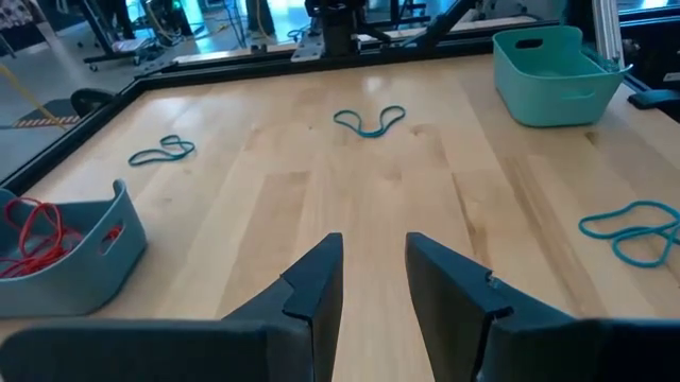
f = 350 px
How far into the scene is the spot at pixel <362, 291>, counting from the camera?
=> 24.3 cm
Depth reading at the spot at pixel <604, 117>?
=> 36.8 cm
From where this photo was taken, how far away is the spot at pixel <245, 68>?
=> 59.3 cm
